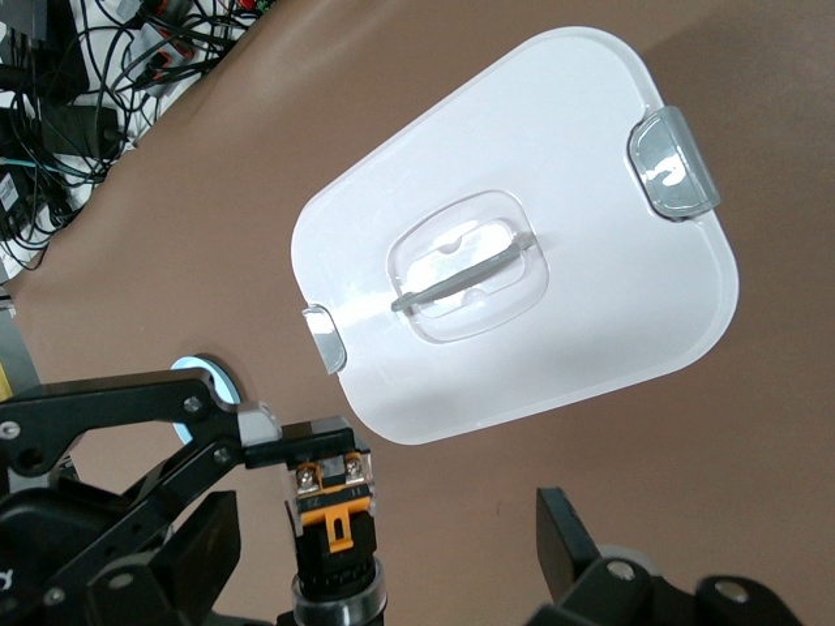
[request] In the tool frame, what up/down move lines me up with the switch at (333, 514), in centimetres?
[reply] Down 4.2 cm
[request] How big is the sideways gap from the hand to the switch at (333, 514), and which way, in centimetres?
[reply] Left 2.9 cm
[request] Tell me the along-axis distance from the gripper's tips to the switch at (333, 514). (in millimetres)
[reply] 68 mm
